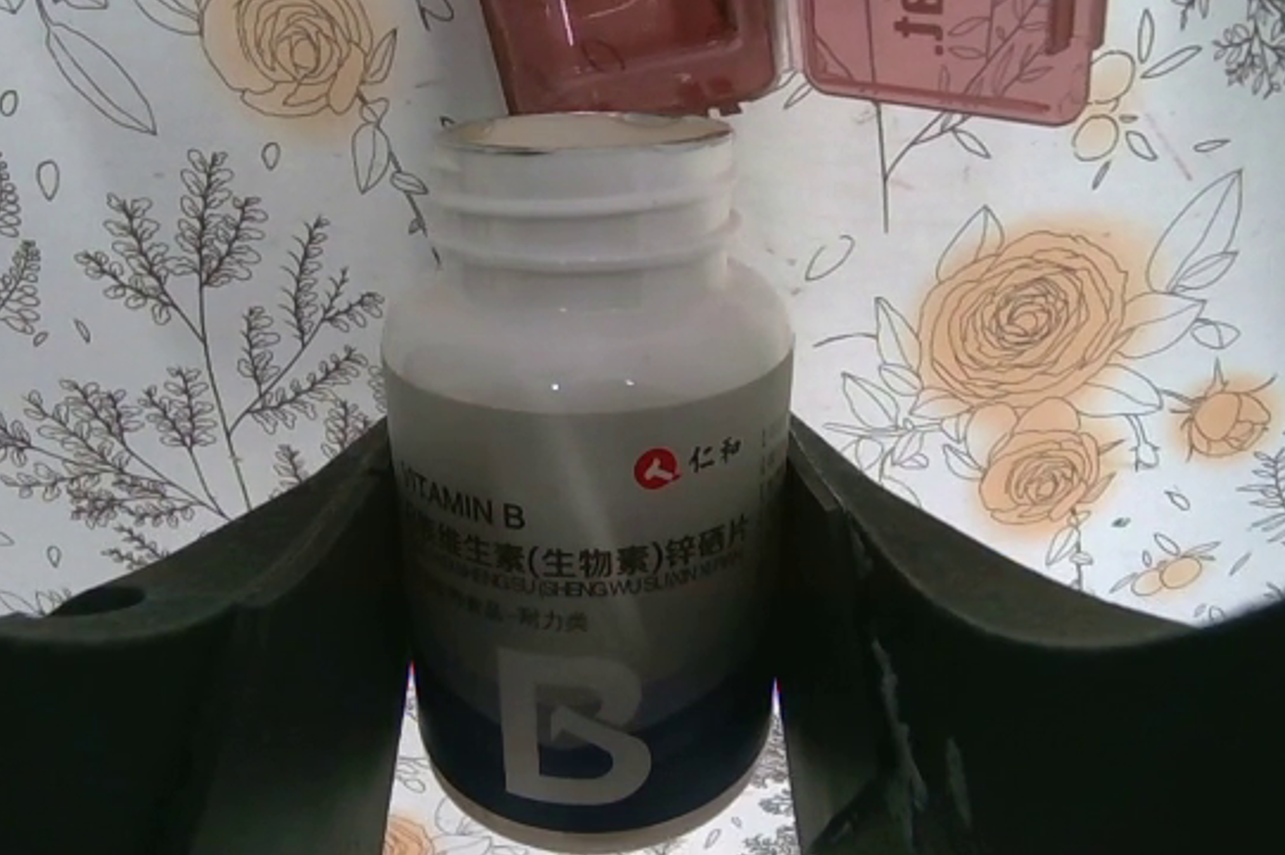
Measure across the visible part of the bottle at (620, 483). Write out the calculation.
Actual size: about 4.5 cm
Edges: (397, 483), (780, 483)
Size in the image = 780 - 397 = 383 px
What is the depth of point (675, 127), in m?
0.11
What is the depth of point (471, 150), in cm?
9.8
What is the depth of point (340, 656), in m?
0.09
